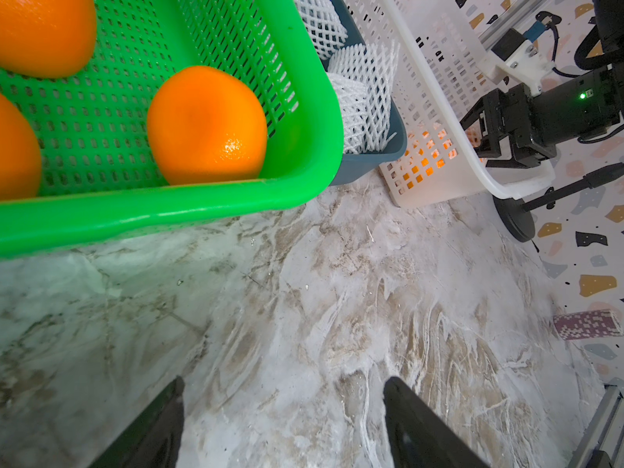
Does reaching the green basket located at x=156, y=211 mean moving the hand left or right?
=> Left
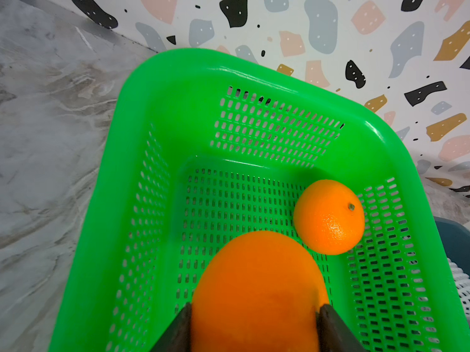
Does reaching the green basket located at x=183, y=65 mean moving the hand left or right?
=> Left
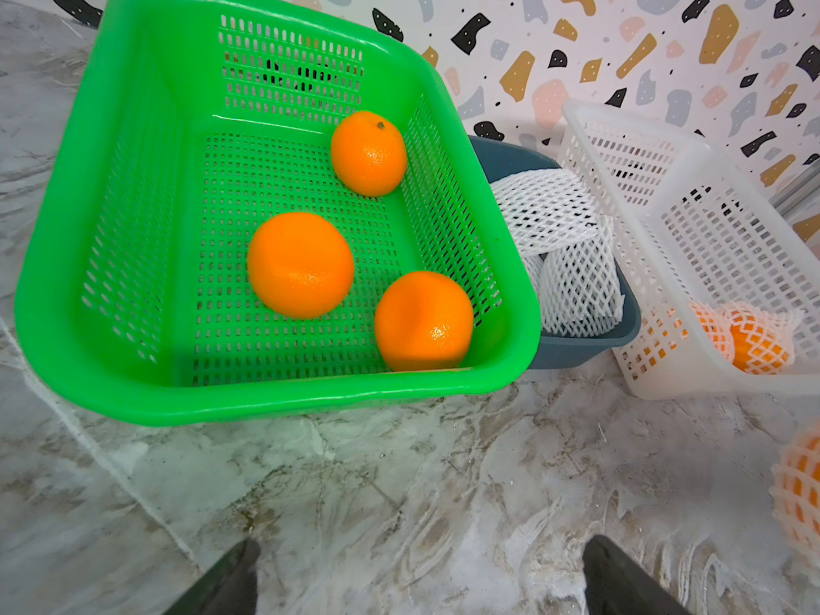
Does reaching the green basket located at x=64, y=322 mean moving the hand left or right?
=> Left
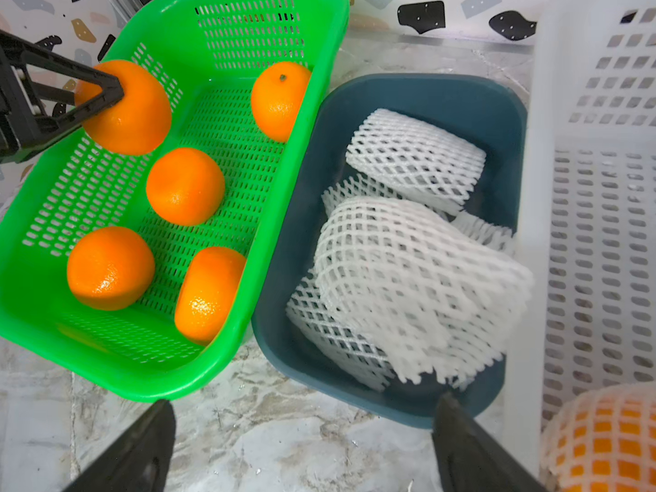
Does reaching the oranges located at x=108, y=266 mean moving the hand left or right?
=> Left
